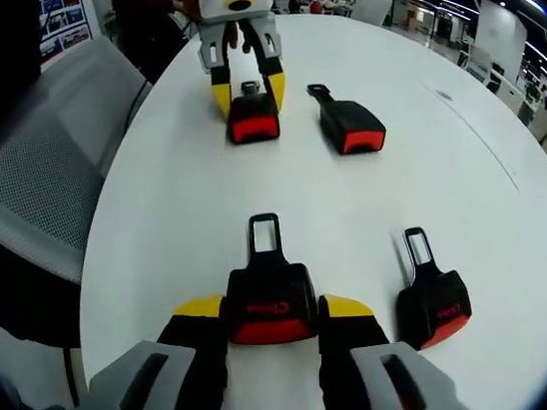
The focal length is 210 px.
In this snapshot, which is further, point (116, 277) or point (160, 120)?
point (160, 120)

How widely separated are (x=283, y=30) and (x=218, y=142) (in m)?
0.77

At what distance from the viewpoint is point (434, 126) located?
229mm

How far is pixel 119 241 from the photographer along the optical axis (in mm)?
152

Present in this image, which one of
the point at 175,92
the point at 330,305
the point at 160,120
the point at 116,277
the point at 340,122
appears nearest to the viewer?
the point at 330,305

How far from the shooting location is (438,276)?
10.4cm

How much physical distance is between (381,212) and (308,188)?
0.07 meters

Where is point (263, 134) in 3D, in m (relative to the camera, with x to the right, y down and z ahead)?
(-0.010, -0.071, 0.205)

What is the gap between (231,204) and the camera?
0.17 metres

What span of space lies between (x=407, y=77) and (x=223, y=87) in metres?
0.41

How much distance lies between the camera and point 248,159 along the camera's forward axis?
19.7 centimetres

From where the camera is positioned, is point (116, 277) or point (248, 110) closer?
point (116, 277)

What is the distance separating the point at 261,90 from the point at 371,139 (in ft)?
0.62

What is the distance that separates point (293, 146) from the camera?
0.20 meters

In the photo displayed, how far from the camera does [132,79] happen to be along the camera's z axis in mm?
321

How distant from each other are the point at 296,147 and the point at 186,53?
0.65 m

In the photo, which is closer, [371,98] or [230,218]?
[230,218]

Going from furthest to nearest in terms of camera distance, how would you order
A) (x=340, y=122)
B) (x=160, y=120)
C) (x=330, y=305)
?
(x=160, y=120) > (x=340, y=122) > (x=330, y=305)

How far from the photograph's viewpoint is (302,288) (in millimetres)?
111

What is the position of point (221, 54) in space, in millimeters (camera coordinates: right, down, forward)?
(-59, -176, 195)

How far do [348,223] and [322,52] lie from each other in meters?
0.48

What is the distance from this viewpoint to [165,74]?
415mm

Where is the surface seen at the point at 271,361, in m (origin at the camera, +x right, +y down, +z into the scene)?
(0.000, 0.094, 0.102)
